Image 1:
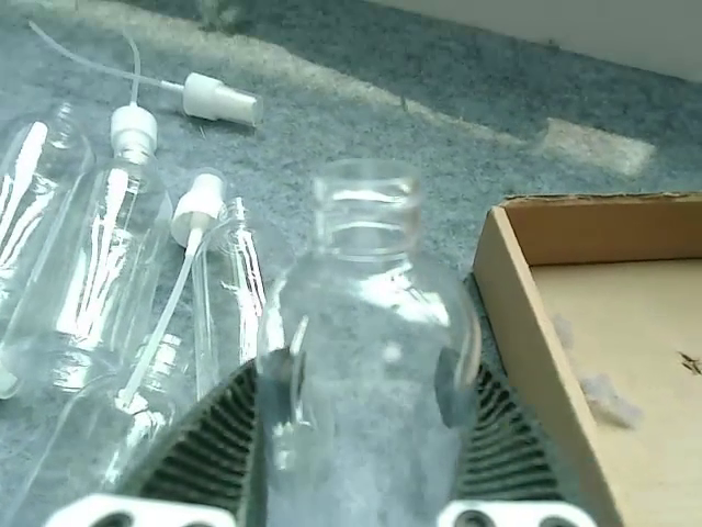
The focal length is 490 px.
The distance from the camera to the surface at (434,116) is 12 inches.
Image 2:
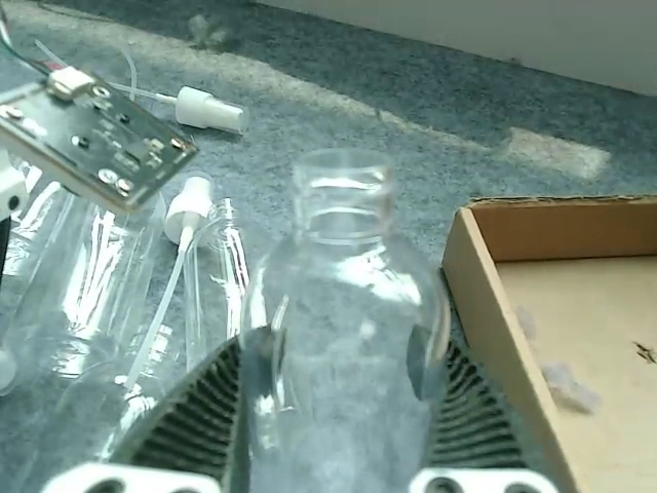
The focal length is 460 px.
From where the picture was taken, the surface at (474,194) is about 11 inches away.
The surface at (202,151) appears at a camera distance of 11 inches.
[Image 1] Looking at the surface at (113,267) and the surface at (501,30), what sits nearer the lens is the surface at (113,267).
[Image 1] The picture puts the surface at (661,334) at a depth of 9 inches.
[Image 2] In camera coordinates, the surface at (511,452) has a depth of 3 inches.
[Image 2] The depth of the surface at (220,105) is 11 inches.
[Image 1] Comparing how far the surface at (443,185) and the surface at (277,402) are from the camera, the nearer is the surface at (277,402).
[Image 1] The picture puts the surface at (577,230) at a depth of 9 inches.
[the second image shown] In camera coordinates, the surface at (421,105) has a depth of 13 inches.
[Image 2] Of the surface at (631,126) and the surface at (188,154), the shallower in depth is the surface at (188,154).
